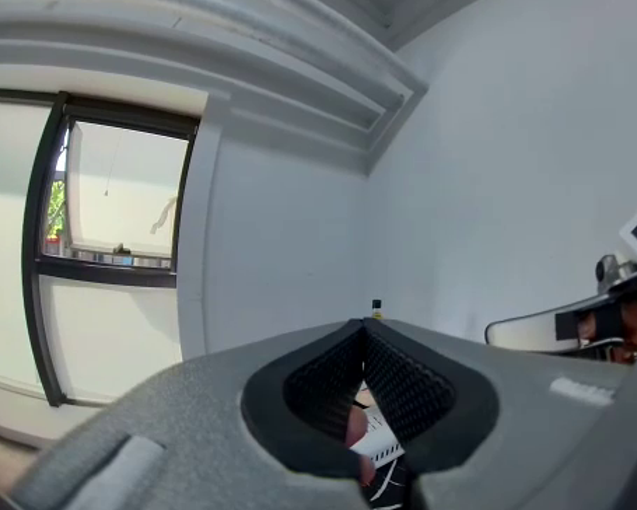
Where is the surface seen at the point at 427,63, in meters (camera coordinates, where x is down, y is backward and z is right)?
(-1.142, -0.830, 0.605)

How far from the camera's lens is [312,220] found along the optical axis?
1.181m

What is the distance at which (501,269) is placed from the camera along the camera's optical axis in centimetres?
63.5

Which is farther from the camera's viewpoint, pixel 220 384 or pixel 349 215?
pixel 349 215

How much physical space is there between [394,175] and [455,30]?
100.7 centimetres

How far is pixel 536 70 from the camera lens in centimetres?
35.8

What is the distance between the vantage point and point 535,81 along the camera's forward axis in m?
0.381

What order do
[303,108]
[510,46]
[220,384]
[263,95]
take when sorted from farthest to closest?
1. [303,108]
2. [263,95]
3. [510,46]
4. [220,384]

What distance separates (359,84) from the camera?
3.048 ft

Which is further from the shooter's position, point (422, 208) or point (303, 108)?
point (303, 108)

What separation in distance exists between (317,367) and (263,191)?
1.073 meters

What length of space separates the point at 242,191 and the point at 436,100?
1.130 metres

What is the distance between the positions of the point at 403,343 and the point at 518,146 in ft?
3.176

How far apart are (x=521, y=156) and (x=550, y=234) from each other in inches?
13.08

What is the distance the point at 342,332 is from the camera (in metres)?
0.091

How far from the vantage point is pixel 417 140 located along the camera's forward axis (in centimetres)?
95.8

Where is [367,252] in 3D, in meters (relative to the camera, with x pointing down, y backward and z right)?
(-0.009, -1.339, 0.311)

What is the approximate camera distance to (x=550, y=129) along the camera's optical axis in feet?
1.281

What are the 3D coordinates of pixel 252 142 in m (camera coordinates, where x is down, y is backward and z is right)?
(-0.557, -0.991, -0.357)

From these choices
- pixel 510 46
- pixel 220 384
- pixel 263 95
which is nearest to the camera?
pixel 220 384

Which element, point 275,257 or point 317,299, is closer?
point 275,257

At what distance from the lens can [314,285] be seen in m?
1.210

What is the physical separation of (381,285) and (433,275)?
363 mm
